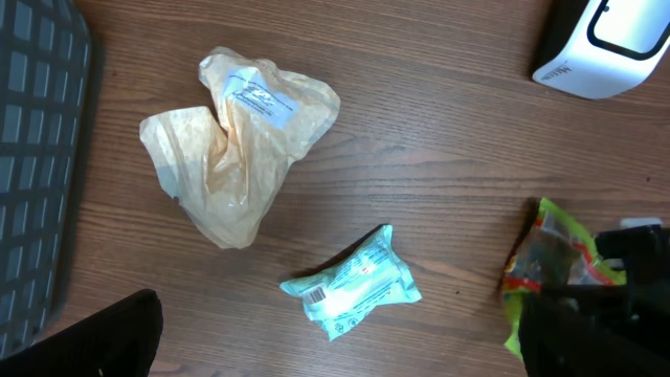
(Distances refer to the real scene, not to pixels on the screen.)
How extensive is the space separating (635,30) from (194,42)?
424 mm

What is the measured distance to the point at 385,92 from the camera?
1.213 feet

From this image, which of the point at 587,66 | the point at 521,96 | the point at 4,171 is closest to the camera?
the point at 4,171

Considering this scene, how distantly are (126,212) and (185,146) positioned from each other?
0.427 ft

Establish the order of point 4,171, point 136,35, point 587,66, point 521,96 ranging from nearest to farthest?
point 4,171
point 587,66
point 136,35
point 521,96

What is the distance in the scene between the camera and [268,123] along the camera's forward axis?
0.319 m

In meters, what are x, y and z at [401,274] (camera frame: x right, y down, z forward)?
(0.065, 0.086, 0.344)

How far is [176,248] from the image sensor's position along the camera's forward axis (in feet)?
1.205

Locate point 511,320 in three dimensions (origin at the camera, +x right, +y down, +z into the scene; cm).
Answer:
(20.4, 15.4, 39.5)

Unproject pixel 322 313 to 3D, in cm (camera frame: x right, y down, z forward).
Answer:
(-1.4, 12.5, 34.3)

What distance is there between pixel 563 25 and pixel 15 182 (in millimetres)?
512

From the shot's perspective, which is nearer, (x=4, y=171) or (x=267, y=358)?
(x=4, y=171)

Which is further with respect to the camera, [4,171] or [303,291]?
[303,291]

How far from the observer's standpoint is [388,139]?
373 mm

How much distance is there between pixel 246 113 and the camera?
0.309 meters

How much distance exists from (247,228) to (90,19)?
0.270 m

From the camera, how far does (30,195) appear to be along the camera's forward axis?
280 millimetres

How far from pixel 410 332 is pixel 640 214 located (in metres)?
0.305

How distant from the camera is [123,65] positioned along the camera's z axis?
351mm

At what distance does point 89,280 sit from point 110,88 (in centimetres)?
20.7

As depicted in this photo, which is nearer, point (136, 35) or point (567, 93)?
point (136, 35)

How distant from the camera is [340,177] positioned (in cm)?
37.3

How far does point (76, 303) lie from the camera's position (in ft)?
1.200
